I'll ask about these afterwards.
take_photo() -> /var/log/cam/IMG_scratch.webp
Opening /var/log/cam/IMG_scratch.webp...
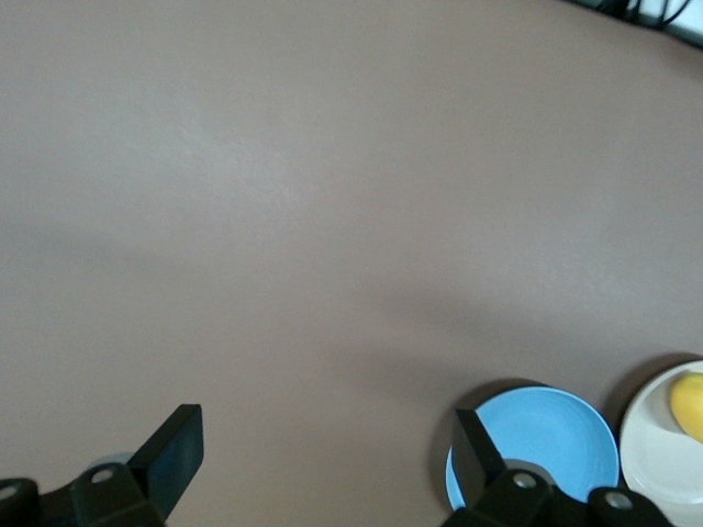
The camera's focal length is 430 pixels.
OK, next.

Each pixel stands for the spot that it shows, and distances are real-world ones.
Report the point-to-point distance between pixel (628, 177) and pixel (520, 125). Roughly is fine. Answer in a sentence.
My estimate is 14 cm.

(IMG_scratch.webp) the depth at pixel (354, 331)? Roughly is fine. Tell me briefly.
Around 48 cm.

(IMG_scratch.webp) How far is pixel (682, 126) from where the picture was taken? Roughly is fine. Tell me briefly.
Maybe 48 cm.

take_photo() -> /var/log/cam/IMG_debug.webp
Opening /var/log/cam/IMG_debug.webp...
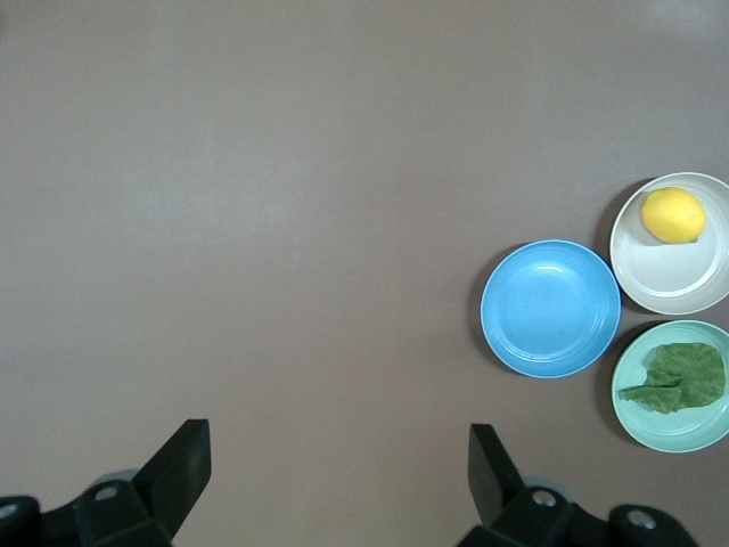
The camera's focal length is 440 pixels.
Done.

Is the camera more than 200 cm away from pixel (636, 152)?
no

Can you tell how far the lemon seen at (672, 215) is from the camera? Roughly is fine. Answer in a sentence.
The camera is 56 cm from the lemon seen at (672, 215).

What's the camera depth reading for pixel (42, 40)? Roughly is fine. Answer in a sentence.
Its depth is about 61 cm.

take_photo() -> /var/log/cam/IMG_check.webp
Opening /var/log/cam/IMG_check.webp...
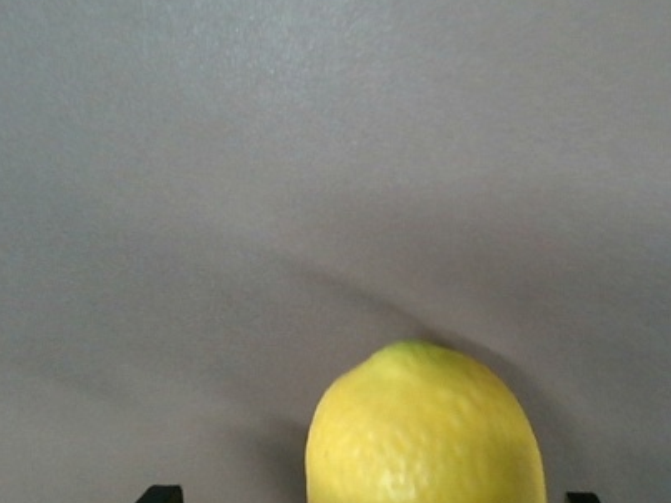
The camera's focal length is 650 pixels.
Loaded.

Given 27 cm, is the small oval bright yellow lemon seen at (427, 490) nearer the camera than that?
yes

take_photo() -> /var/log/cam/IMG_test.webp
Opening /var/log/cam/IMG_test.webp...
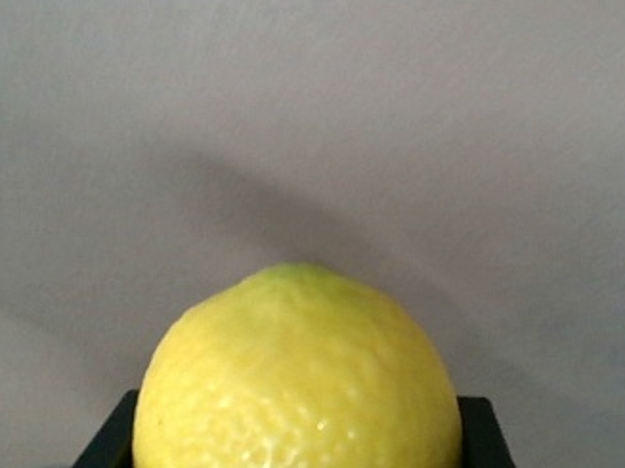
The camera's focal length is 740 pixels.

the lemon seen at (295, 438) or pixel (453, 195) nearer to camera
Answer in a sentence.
The nearer one is the lemon seen at (295, 438).

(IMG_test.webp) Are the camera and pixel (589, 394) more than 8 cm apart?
yes

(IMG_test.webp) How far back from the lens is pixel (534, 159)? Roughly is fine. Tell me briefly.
Roughly 18 cm from the viewpoint.

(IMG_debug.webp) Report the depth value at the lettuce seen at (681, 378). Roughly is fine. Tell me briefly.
Around 63 cm.

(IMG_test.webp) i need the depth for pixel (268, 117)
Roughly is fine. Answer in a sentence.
Its depth is about 18 cm.

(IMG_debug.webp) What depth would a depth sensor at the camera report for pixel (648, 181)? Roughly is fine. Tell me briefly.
About 62 cm.

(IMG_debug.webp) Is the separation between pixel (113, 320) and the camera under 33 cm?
no

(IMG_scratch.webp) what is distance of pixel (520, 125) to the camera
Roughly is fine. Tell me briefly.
Estimated at 47 cm.

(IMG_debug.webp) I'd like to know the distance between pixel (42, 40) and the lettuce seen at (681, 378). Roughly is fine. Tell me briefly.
Around 103 cm, point to point.

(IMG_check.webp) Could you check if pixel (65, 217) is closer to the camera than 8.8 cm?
no

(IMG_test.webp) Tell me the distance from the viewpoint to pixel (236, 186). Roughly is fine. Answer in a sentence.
The depth is 19 cm.

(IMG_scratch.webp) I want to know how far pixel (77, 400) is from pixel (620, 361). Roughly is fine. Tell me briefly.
Best guess: 63 cm.

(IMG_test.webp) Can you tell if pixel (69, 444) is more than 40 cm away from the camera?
no

